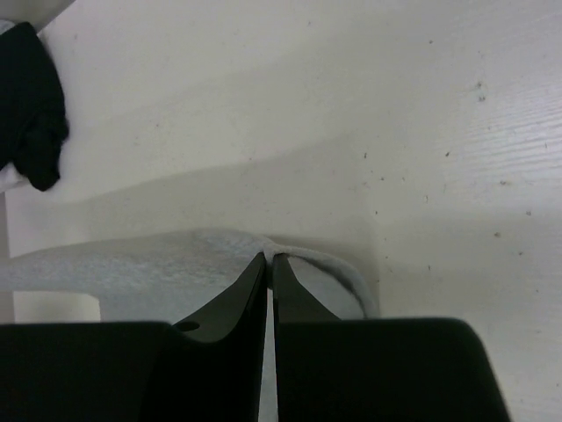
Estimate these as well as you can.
Operator: Which is the more faraway one, the spot at [234, 138] or the spot at [387, 246]?
Robot: the spot at [234, 138]
Operator: What's the camera's distance to the spot at [533, 111]?
Robot: 18.6 cm
Operator: What distance is the spot at [191, 32] from the camera at?
Robot: 33.2 cm
Operator: How far away from the viewer does the spot at [392, 132] sit?
Robot: 23.0 cm
Operator: Depth check: which is nearer the camera, the spot at [432, 243] or the spot at [314, 183]?
Robot: the spot at [432, 243]
